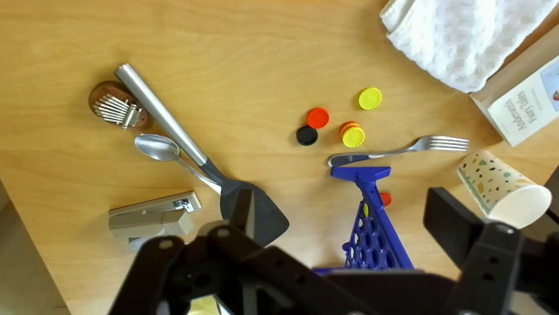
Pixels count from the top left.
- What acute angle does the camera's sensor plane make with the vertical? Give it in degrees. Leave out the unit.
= 55
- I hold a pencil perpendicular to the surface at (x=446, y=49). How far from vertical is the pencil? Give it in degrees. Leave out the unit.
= 3
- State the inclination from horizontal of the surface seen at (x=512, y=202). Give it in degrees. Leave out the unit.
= 7
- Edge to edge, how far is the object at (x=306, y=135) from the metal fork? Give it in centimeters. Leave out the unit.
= 4.9
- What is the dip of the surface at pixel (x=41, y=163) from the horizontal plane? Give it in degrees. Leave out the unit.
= 0
